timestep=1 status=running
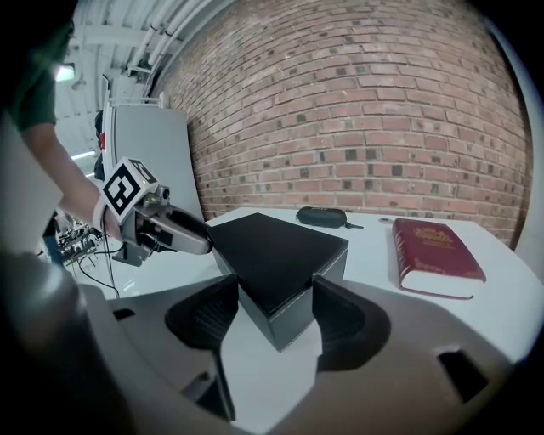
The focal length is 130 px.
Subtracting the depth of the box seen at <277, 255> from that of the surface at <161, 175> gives 517 mm.
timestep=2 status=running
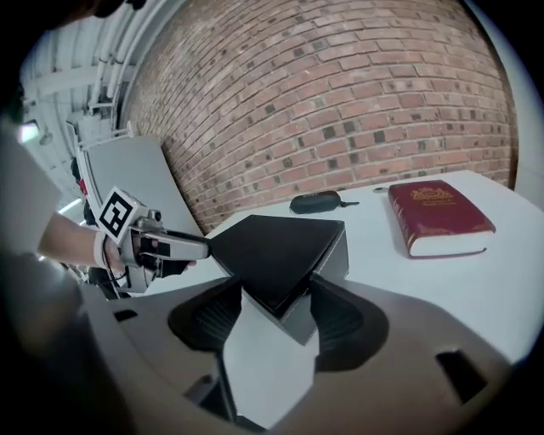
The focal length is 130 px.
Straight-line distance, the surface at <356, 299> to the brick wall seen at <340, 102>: 560 mm.
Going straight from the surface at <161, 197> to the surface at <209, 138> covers 499 mm.
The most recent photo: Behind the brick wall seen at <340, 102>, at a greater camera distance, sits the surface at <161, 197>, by 333 mm.
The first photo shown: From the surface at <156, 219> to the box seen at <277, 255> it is 170 mm.
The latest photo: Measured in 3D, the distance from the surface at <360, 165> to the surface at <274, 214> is 394 mm.
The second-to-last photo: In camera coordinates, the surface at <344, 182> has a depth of 472 mm.
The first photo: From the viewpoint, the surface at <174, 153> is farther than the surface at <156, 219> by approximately 544 mm.
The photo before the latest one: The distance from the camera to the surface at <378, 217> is 403 mm.
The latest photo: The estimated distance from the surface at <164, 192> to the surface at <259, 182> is 670 mm.
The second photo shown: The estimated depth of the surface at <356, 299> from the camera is 48 mm.
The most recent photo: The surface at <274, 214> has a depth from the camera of 518 mm.
